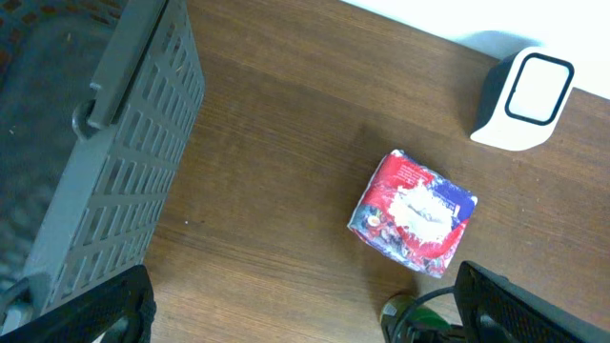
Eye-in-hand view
[request] Tell me whether the grey basket at (102, 75) is left or right of the end effector.
[reply] Left.
[request] How far must I push the gripper forward so the fingertips line up with the grey basket at (102, 75), in cm?
[reply] About 10.3cm.
